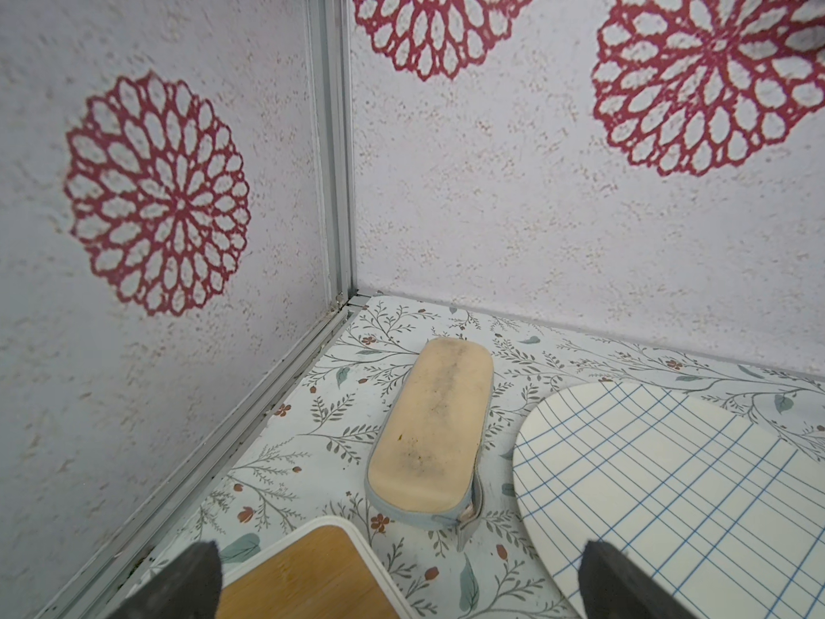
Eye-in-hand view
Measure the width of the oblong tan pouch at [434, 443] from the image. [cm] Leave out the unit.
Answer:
7.5
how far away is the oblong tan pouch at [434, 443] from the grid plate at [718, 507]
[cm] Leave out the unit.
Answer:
21.6
